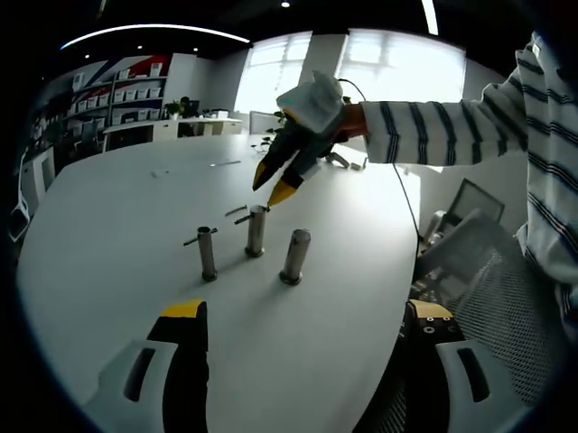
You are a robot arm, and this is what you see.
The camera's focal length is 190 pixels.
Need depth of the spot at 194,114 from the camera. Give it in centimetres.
289.5 cm
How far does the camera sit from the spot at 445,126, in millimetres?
175 mm
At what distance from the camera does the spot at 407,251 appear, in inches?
13.2 in
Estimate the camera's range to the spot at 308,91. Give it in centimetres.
18.1 cm
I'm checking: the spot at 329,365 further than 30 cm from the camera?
nope
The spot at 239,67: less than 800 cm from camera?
yep
